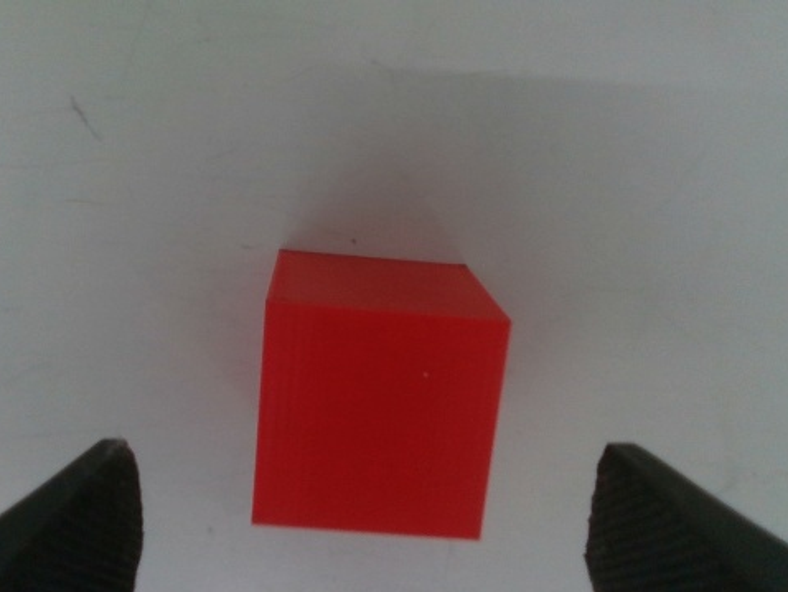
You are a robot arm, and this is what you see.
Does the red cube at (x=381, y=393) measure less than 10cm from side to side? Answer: Yes.
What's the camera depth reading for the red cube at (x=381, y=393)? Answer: Estimated at 14.7cm.
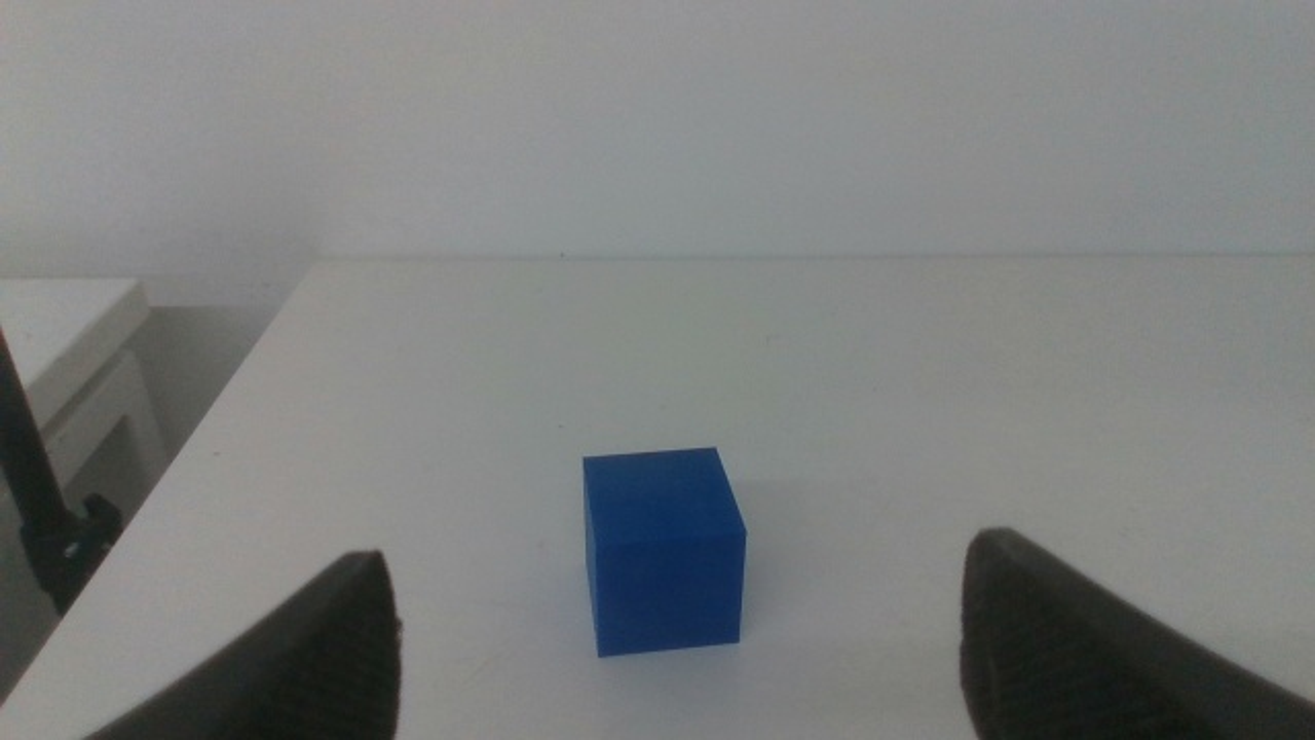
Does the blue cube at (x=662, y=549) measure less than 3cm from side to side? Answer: No.
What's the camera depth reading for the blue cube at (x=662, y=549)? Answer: Estimated at 30.7cm.
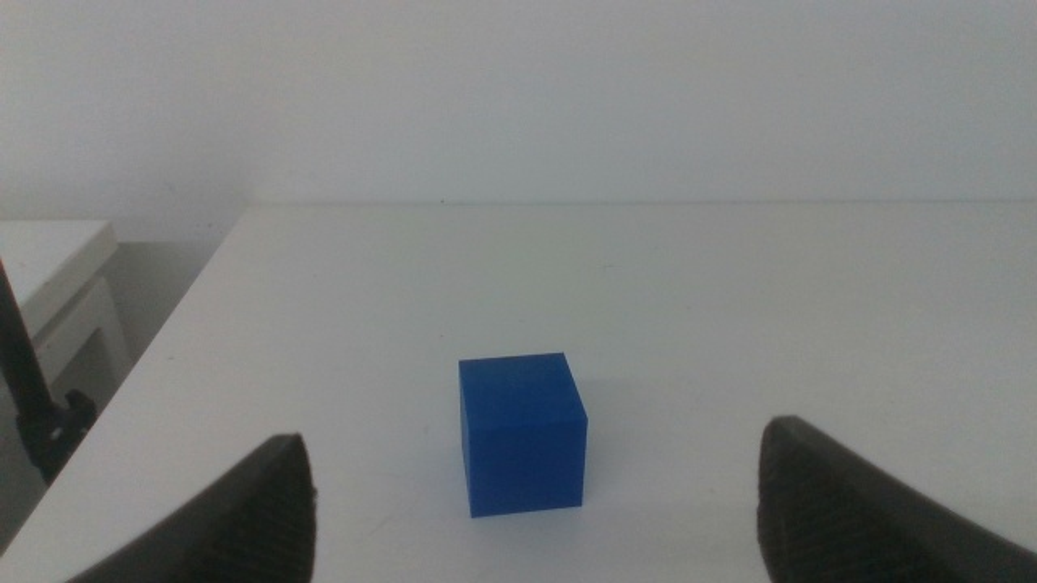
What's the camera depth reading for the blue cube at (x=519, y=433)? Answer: Estimated at 30.6cm.
